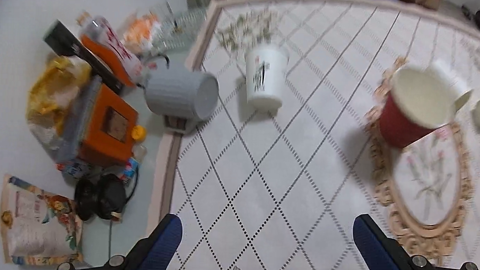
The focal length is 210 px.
Does the white cup near (265, 61) miss out on being the more distant of it and the red cup near (420, 105) from the lens?
Answer:
No
Cutting a strip off one side of this photo to lose the white cup near (265, 61) but keep the grey ribbed mug, which side should I cut, left or right?
Answer:
Right
Reading across the image the way English is read, which one comes earlier, the red cup near (420, 105) or the white cup near (265, 61)?
Answer:
The white cup
If this photo were converted to a disparity image with closer points shown lighter, which would be lighter, the red cup near (420, 105) or the white cup near (265, 61)?
Answer:
The red cup
After the grey ribbed mug and the red cup near (420, 105) trade places, the red cup near (420, 105) ends up on which side of where it started in the image, left or right?
Answer:
Left
